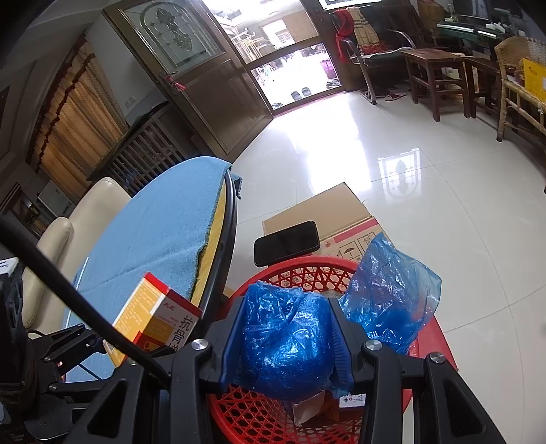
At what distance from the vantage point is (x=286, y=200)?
1310mm

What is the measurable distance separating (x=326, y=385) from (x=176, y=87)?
6.346ft

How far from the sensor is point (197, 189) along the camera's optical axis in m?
0.45

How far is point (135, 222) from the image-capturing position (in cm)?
55.1

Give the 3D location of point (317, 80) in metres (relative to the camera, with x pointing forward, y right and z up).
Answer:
(2.556, 0.568, 1.945)

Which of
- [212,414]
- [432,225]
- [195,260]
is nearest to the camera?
[212,414]

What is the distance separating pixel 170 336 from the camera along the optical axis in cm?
13.7

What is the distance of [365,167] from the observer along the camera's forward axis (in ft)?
3.88

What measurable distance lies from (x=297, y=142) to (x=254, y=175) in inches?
18.39

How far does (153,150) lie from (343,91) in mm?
2157

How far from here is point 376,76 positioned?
1.65 metres

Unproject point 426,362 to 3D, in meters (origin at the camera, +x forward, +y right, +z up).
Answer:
(0.056, 0.057, -0.051)

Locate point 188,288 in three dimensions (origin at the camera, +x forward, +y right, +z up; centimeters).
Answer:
(25.2, -10.5, -8.0)

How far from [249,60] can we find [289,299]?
272.4 centimetres

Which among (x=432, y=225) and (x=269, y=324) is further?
(x=432, y=225)

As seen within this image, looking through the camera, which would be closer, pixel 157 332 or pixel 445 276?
pixel 157 332

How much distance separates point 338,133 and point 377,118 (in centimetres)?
35.5

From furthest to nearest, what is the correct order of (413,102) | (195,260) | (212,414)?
(413,102), (195,260), (212,414)

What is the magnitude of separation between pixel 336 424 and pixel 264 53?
286.1cm

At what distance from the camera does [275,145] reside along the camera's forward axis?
1906 millimetres

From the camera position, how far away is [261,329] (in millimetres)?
95

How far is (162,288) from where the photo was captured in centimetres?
14.1

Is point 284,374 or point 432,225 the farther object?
point 432,225
